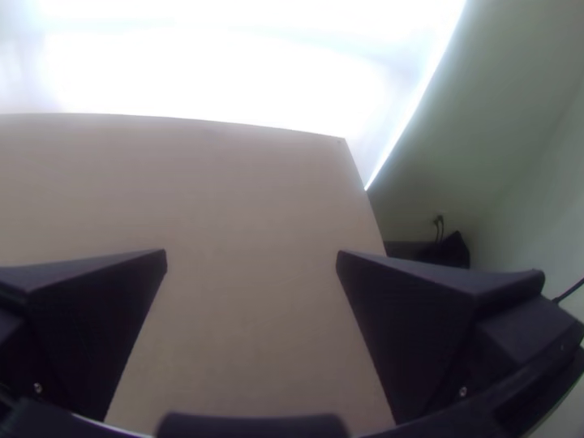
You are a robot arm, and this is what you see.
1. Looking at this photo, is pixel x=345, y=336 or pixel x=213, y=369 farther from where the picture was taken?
My answer is pixel x=345, y=336.
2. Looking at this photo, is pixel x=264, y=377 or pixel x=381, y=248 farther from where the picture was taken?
My answer is pixel x=381, y=248.
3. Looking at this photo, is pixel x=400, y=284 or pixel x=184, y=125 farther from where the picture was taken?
My answer is pixel x=184, y=125.
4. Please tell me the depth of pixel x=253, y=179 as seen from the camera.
Looks like 0.482 m.
